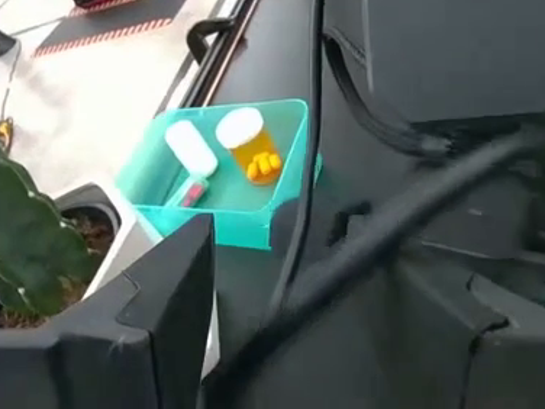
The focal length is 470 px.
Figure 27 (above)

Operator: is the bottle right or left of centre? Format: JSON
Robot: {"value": "left"}
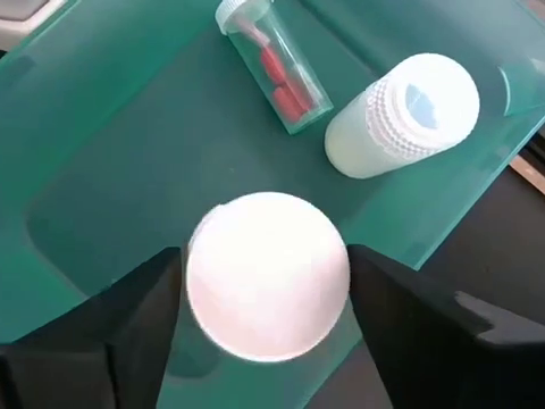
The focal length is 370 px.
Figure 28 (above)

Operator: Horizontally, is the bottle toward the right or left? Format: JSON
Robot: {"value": "right"}
